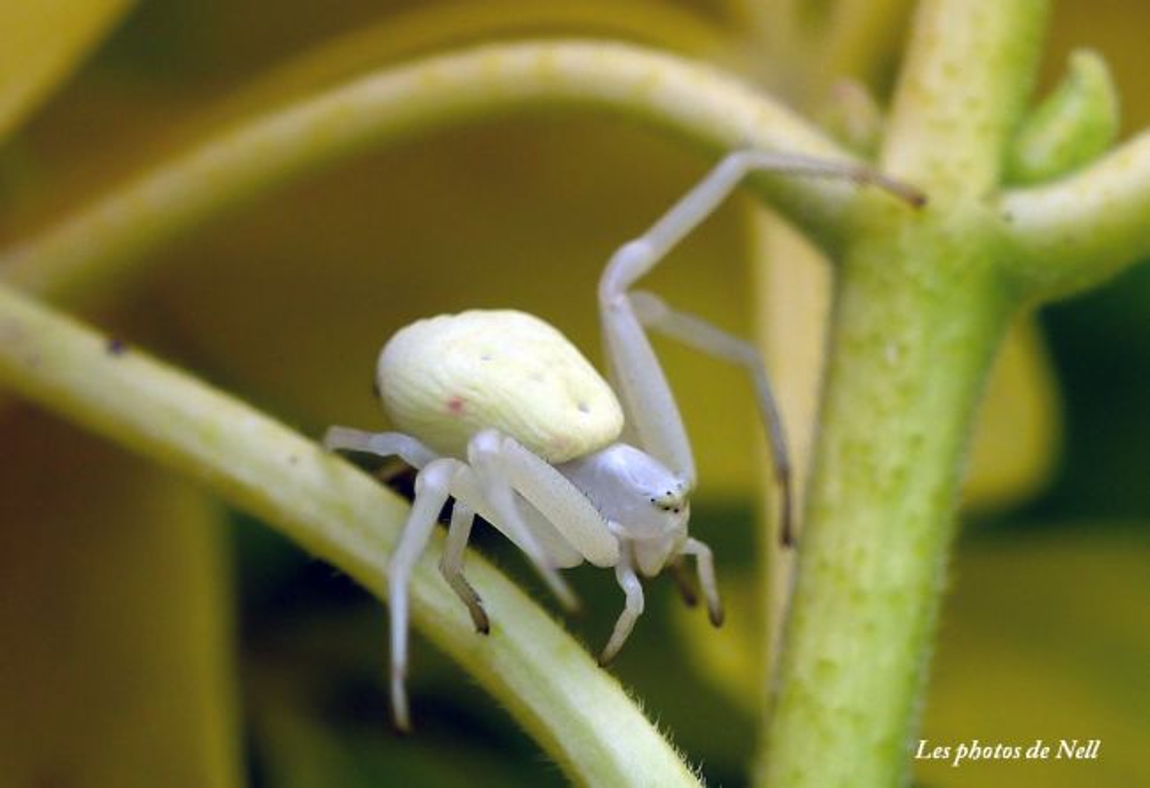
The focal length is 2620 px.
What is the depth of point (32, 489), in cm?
8.2
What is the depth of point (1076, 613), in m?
0.091
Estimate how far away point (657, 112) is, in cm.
7.2
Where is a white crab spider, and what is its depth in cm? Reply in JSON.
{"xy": [563, 427], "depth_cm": 7.0}
